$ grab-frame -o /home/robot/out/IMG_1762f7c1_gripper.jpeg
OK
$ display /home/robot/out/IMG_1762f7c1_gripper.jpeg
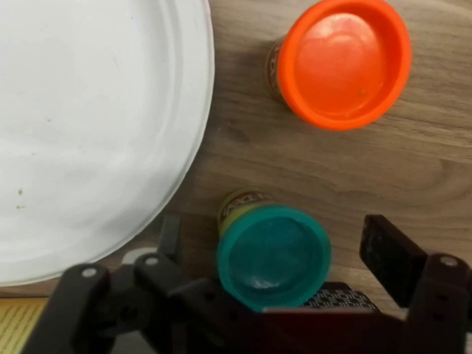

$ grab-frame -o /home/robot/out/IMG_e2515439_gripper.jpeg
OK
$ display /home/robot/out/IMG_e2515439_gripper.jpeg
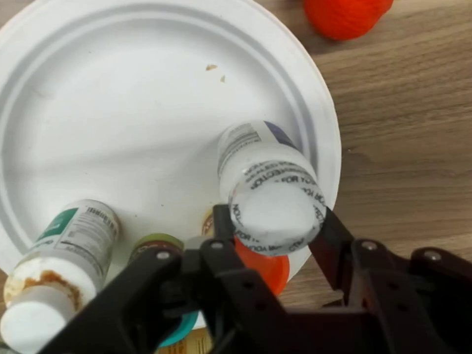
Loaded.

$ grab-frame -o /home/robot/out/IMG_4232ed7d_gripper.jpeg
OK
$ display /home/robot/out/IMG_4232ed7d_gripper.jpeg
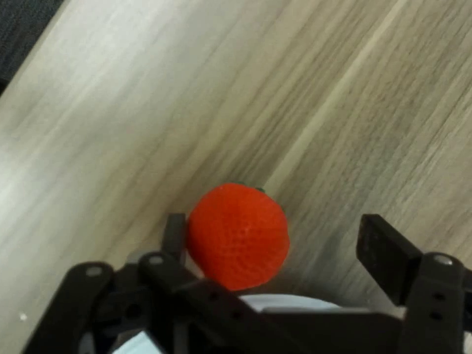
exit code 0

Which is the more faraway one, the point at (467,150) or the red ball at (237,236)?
the point at (467,150)
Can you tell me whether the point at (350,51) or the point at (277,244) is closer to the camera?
the point at (277,244)
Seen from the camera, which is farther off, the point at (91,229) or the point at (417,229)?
the point at (417,229)
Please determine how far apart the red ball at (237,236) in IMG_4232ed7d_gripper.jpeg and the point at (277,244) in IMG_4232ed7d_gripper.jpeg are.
2 cm
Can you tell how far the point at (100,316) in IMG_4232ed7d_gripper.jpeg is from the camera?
9 cm
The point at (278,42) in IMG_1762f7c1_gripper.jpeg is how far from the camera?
18 cm
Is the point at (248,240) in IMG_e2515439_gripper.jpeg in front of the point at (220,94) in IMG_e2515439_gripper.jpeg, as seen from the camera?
yes
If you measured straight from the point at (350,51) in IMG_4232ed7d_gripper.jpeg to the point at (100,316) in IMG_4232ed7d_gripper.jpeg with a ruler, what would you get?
16 cm
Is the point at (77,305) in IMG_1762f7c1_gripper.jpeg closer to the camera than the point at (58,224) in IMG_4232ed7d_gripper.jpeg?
yes
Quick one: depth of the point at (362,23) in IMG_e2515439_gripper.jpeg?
18 cm
